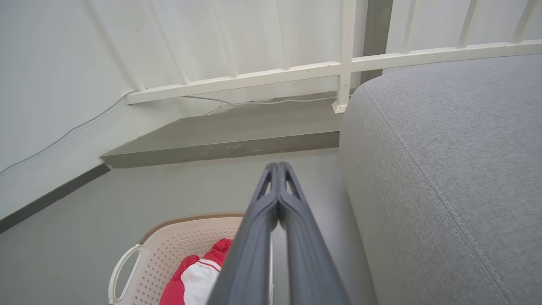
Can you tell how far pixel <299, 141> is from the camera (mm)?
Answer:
Approximately 753 millimeters.
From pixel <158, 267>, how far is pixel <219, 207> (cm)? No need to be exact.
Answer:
My estimate is 22 centimeters.
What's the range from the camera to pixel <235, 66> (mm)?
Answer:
It's 736 millimeters away.
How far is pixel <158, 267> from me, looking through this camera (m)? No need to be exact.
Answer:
Pixel <158, 267> sits about 0.44 meters away.
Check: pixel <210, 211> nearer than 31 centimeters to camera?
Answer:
no
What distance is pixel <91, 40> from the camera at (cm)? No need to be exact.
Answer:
68 centimeters from the camera.
